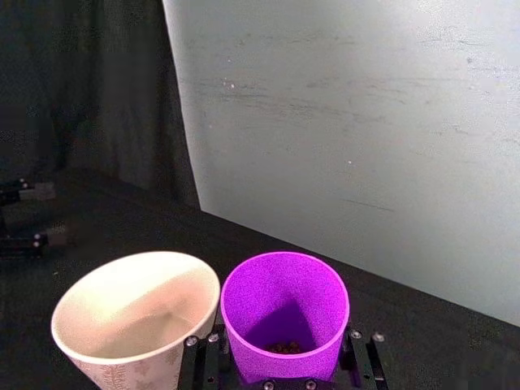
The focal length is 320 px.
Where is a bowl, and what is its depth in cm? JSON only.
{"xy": [134, 318], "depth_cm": 32.7}
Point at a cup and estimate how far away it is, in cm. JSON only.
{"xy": [284, 312], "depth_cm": 16.3}
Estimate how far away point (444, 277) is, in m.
0.667
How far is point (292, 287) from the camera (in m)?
0.158
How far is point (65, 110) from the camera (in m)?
0.789
